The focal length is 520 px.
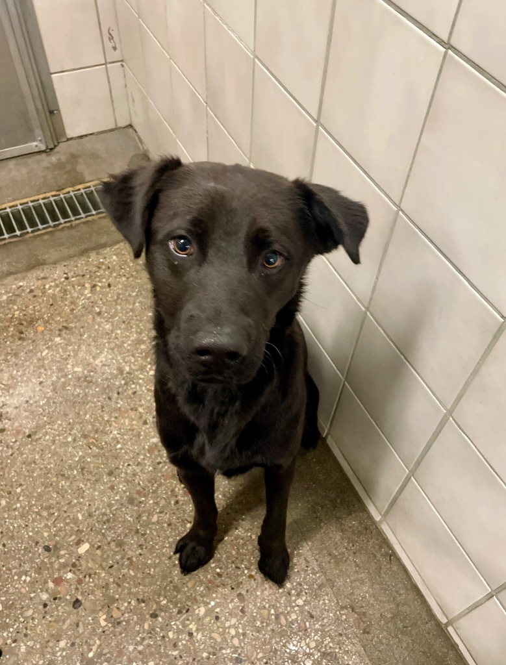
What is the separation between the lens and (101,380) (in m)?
1.70

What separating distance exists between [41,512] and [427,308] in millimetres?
1156

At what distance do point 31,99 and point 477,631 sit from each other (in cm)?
245

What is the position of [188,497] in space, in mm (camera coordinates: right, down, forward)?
(-182, 469, 1470)

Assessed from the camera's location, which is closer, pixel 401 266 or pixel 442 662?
pixel 401 266

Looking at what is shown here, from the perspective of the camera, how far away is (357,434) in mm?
1440

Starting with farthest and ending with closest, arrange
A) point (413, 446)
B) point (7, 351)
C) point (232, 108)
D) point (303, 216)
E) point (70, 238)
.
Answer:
point (70, 238)
point (7, 351)
point (232, 108)
point (413, 446)
point (303, 216)

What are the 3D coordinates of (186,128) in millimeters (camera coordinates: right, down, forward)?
(-242, -746, 1893)

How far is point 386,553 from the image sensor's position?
142 centimetres

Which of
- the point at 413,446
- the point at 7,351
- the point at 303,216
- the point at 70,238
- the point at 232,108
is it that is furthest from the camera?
the point at 70,238

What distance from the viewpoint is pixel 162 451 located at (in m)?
1.55

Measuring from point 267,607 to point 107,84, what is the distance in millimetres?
2200

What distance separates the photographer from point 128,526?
142 cm

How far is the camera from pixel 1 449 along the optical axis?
1.55 m

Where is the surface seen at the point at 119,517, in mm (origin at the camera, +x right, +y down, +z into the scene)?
(-368, 511, 1434)

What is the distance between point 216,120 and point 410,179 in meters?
0.91

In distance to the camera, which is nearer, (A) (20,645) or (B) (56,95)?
(A) (20,645)

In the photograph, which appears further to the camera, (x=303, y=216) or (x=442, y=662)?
(x=442, y=662)

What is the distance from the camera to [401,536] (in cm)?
139

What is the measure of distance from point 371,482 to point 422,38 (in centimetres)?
110

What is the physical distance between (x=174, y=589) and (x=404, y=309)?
2.99 feet

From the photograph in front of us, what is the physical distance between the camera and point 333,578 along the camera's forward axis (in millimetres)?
1369

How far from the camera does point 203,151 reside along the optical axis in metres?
1.83
